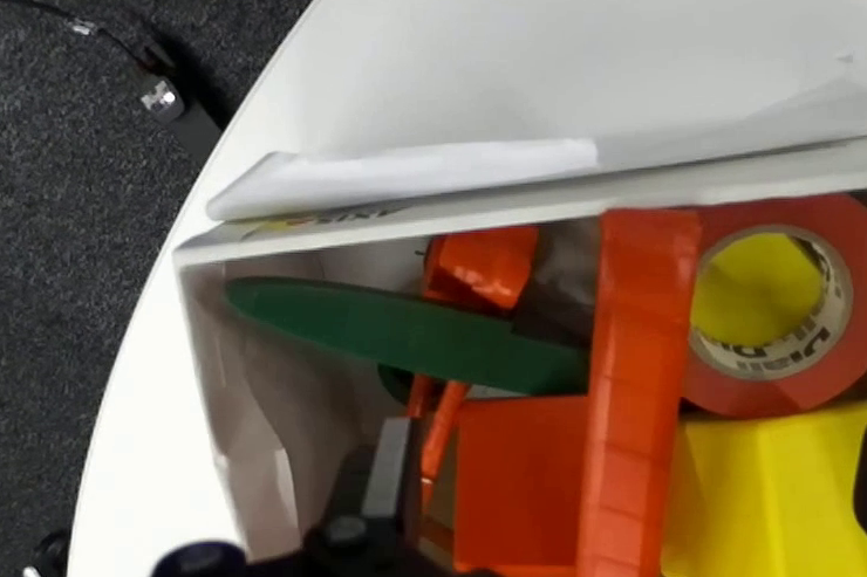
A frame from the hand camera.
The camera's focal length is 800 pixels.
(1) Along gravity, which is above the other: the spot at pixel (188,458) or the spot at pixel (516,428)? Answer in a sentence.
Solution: Of the spot at pixel (188,458) and the spot at pixel (516,428), the spot at pixel (516,428) is higher.
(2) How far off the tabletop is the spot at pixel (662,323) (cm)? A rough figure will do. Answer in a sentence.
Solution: Relative to the tabletop, the height of the spot at pixel (662,323) is 10 cm.
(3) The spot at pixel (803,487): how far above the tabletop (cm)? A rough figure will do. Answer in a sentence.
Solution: Measured up from the tabletop, the spot at pixel (803,487) is at 8 cm.
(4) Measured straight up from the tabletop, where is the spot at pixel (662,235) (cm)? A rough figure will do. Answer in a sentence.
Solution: The spot at pixel (662,235) is 10 cm above the tabletop.
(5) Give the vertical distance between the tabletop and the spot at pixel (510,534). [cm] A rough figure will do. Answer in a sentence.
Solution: Measured up from the tabletop, the spot at pixel (510,534) is at 9 cm.
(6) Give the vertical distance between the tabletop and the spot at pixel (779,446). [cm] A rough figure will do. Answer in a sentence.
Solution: The spot at pixel (779,446) is 8 cm above the tabletop.
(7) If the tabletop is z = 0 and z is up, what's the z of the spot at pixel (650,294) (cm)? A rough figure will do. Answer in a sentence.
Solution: The spot at pixel (650,294) is 10 cm above the tabletop.
